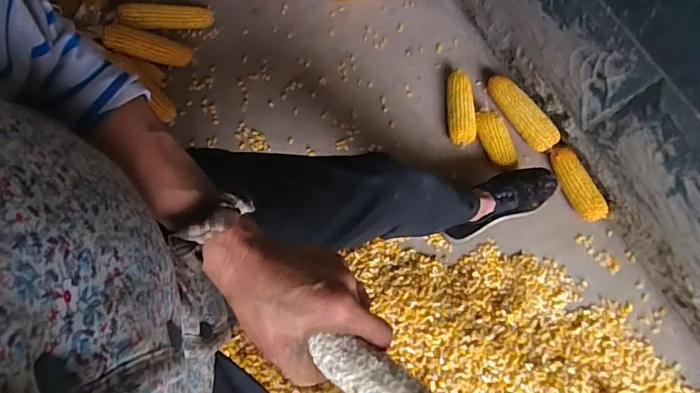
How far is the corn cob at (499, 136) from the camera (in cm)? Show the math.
Opposite edges: (482, 109), (508, 169)
Actual size: about 13.4 cm
Size in the image = sqrt((508 - 482)^2 + (169 - 109)^2) = 65 px
Focal length: about 450 px
Distance from the camera = focal length * actual size / size in the image = 450 * 13.4 / 65 = 92.8 cm
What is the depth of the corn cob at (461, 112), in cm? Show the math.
Opposite edges: (457, 69), (463, 146)
Actual size: about 16.7 cm
Size in the image = sqrt((463 - 457)^2 + (146 - 69)^2) = 77 px
Distance from the camera = focal length * actual size / size in the image = 450 * 16.7 / 77 = 97.6 cm
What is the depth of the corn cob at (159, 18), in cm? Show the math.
Opposite edges: (116, 16), (214, 16)
Actual size: about 21.1 cm
Size in the image = 214 - 116 = 98 px
Distance from the camera = focal length * actual size / size in the image = 450 * 21.1 / 98 = 96.9 cm
